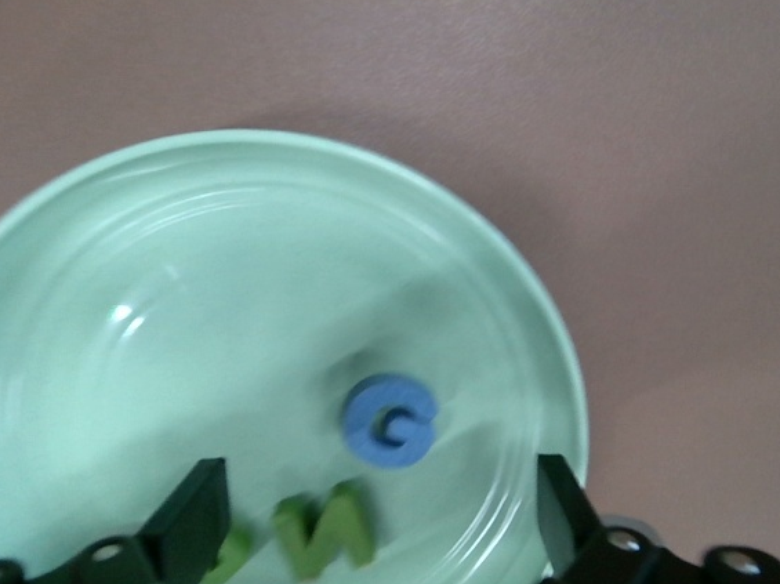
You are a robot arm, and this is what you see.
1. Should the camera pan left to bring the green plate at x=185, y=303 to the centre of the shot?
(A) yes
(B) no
(A)
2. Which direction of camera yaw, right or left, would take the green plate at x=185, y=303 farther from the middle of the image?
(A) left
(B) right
(B)
